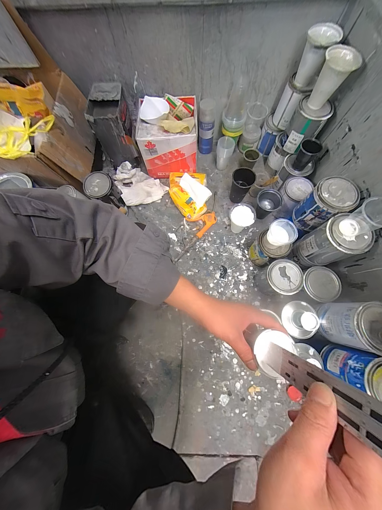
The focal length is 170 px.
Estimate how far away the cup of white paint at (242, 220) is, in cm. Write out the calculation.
Edges: (239, 204), (239, 232)
Physical span ≈ 11.2 cm
Apparent span = 232 − 204 = 28 px
Distance from the camera = focal length × physical span / apparent span = 170 × 11.2 / 28 = 68.0 cm
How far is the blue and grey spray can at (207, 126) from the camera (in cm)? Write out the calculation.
Edges: (207, 98), (205, 154)
Physical span ≈ 24.7 cm
Apparent span = √((207 − 205)² + (154 − 98)²) = 56 px
Distance from the camera = focal length × physical span / apparent span = 170 × 24.7 / 56 = 75.0 cm
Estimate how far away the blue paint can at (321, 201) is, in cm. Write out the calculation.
Edges: (291, 219), (357, 186)
Physical span ≈ 22.3 cm
Apparent span = √((357 − 291)² + (219 − 186)²) = 74 px
Distance from the camera = focal length × physical span / apparent span = 170 × 22.3 / 74 = 51.2 cm
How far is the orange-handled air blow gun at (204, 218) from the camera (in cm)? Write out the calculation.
Edges: (185, 220), (217, 193)
Physical span ≈ 17.6 cm
Apparent span = √((217 − 185)² + (220 − 193)²) = 42 px
Distance from the camera = focal length × physical span / apparent span = 170 × 17.6 / 42 = 71.2 cm
